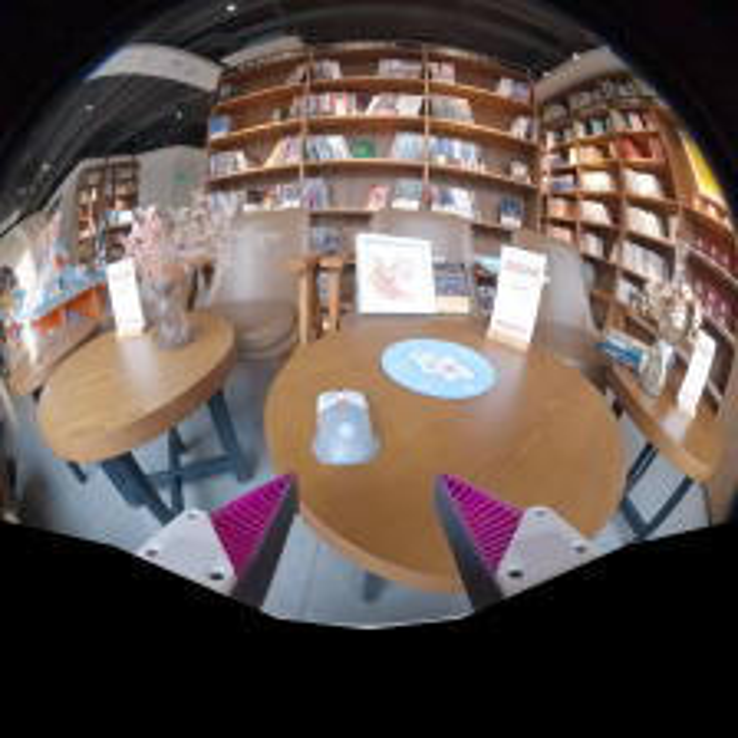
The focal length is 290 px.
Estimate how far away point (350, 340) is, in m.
0.57
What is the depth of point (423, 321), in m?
0.69
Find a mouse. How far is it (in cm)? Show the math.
Position in the image: (344, 436)
Endpoints: (317, 426), (370, 426)
Span in pixels = 370 − 317 = 53 px
Real span ≈ 5.8 cm
Depth = focal length × real span / span in pixels = 290 × 5.8 / 53 = 31.7 cm
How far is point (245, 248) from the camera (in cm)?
113.7
